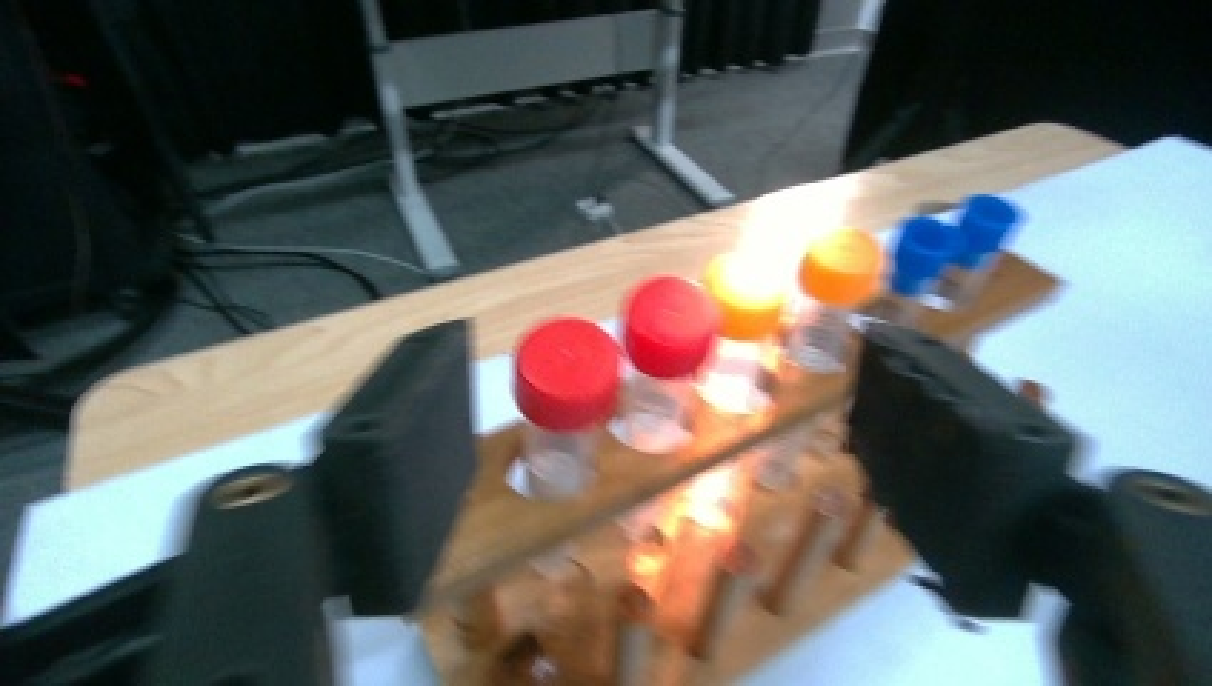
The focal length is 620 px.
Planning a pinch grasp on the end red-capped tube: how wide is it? Roughly 2.0 centimetres.
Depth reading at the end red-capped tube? The camera is 11.5 centimetres from the end red-capped tube.
